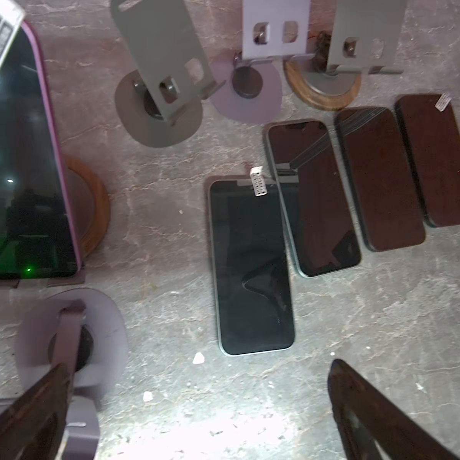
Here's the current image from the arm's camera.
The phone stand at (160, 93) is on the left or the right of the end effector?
Left.

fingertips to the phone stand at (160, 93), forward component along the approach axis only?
6.2 in.

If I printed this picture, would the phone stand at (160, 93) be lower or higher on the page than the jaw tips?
Higher.

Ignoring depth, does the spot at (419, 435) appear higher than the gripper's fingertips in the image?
No.

